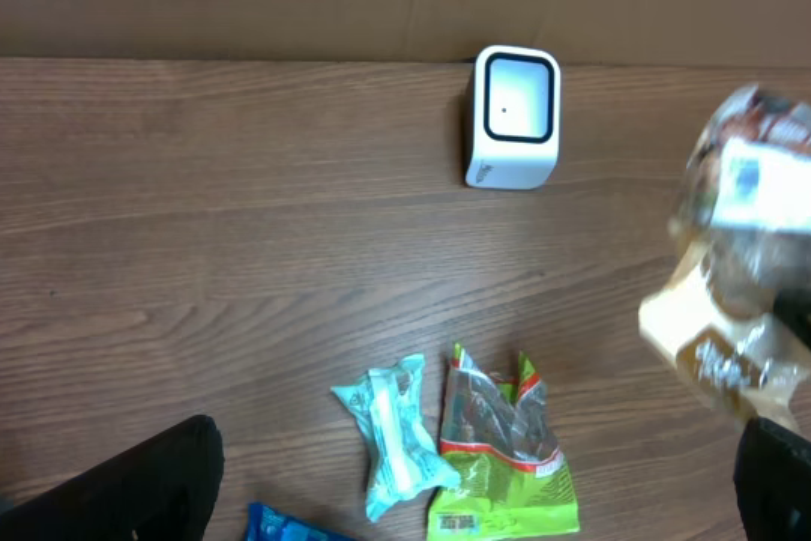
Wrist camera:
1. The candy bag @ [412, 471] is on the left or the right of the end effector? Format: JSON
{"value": "left"}
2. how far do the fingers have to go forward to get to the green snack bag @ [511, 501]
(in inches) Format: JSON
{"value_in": 8.8}
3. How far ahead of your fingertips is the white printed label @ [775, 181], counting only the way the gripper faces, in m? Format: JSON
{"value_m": 0.184}
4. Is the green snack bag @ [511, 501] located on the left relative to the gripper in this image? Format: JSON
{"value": false}
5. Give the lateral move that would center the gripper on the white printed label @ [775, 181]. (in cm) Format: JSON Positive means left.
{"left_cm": -16.3}
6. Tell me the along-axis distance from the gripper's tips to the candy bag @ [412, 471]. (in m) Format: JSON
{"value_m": 0.218}
